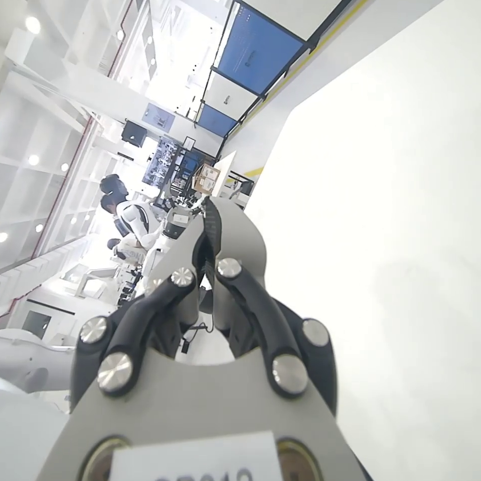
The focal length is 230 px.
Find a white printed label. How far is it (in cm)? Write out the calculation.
Position in the image: (241, 464)
Edges: (112, 463), (278, 463)
Size in pixels = 278 − 112 = 166 px
Real size ≈ 3.2 cm
Distance from the camera = focal length × real size / size in pixels = 230 × 3.2 / 166 = 4.4 cm
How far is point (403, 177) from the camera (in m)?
0.285
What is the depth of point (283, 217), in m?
0.529
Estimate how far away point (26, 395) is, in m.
0.359
